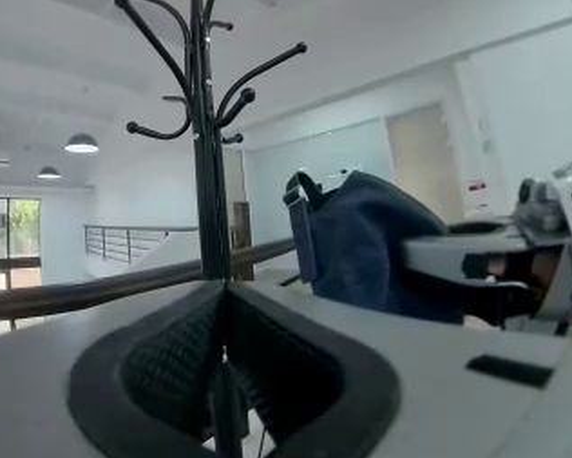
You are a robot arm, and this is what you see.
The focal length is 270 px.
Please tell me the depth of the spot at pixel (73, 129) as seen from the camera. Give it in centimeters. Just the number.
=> 415.9
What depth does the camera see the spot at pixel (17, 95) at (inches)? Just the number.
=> 108.9
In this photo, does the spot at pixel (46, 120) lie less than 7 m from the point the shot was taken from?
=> yes
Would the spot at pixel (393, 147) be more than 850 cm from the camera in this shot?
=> no
